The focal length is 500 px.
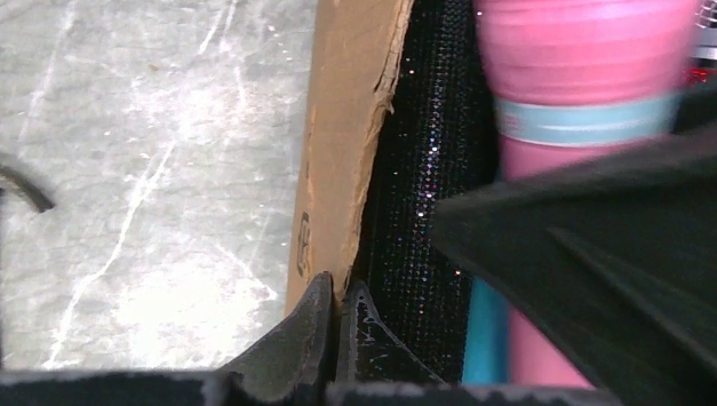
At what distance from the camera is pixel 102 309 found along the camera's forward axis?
27.8 cm

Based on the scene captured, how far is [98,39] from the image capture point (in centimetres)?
26.0

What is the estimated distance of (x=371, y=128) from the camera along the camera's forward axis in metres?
0.12

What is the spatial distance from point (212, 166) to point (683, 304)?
23.8cm

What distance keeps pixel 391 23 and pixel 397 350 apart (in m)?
0.08

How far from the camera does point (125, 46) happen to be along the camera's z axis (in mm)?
262

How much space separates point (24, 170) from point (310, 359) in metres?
0.25

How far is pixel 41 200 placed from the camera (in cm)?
26.2

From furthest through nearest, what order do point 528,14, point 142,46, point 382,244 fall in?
point 142,46 > point 382,244 > point 528,14

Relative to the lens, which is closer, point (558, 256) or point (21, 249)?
point (558, 256)

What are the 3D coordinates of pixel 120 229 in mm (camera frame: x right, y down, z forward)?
(-132, 15, 274)

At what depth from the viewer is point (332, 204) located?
0.14 metres

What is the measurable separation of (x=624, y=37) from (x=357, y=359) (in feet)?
0.37

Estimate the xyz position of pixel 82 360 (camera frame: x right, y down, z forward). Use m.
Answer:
(-0.159, 0.091, 0.281)

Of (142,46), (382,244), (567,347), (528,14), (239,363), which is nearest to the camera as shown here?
(239,363)

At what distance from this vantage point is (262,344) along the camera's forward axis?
9.0cm

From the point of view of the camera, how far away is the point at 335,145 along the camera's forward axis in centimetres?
14.0

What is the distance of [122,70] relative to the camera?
26.3 centimetres

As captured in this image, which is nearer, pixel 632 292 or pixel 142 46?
pixel 632 292

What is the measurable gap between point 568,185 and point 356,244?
0.177 feet

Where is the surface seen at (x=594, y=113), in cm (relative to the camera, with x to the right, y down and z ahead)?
(6.7, -2.5, 14.0)

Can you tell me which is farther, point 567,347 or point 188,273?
point 188,273

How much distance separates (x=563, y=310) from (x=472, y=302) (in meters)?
0.06
